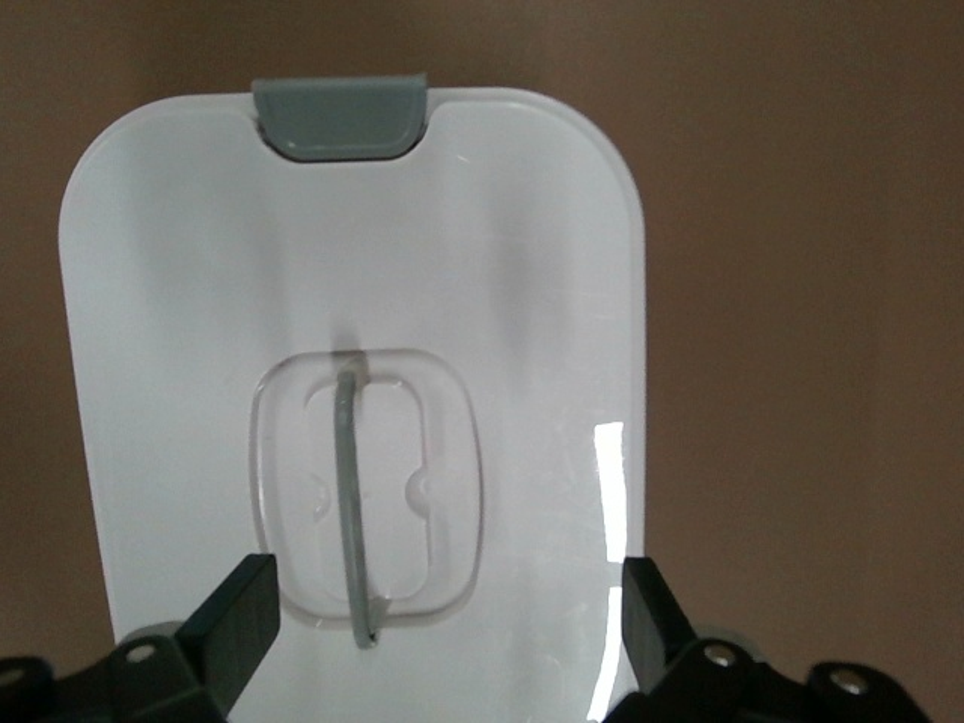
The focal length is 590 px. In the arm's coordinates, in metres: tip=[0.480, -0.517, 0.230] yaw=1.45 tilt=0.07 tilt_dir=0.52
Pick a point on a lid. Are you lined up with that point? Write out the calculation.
Lid: pixel (497, 226)
Spot straight below the gripper: (453, 483)
Gap right in the image ≈ 0.020 m
Gap up in the image ≈ 0.107 m
Image right, in the arm's axes = (cos(yaw), sin(yaw)) = (cos(1.45), sin(1.45)) = (0.121, 0.993)
Image up, in the arm's axes = (-sin(yaw), cos(yaw)) = (-0.993, 0.121)
Move = gap right × image right + gap up × image up = 0.020 × (0.121, 0.993) + 0.107 × (-0.993, 0.121) = (-0.104, 0.033) m
Target = tip + move = (0.480, -0.517) + (-0.104, 0.033) = (0.376, -0.484) m
Distance to move = √((-0.104)² + 0.033²) = 0.109 m
Lined up (within 0.02 m)? 0.109 ≥ 0.02, so no
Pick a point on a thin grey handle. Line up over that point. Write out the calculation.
Thin grey handle: pixel (350, 499)
Spot straight below the gripper: (453, 483)
Gap right in the image ≈ -0.044 m
Gap up in the image ≈ -0.004 m
Image right, in the arm's axes = (cos(yaw), sin(yaw)) = (cos(1.45), sin(1.45)) = (0.121, 0.993)
Image up, in the arm's axes = (-sin(yaw), cos(yaw)) = (-0.993, 0.121)
Move = gap right × image right + gap up × image up = -0.044 × (0.121, 0.993) + (-0.004) × (-0.993, 0.121) = (-0.001, -0.044) m
Target = tip + move = (0.480, -0.517) + (-0.001, -0.044) = (0.479, -0.561) m
Distance to move = √((-0.001)² + (-0.044)²) = 0.044 m
Lined up before moving (within 0.02 m)? 0.044 ≥ 0.02, so no
